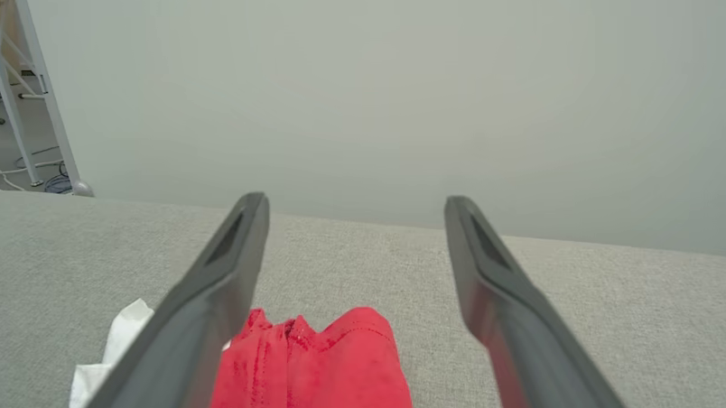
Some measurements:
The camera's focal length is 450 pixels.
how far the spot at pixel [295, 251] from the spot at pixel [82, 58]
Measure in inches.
roughly 22.9 inches
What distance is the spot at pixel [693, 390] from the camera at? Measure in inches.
About 11.3 inches.
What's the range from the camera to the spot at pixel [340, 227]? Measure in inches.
Around 18.7 inches.
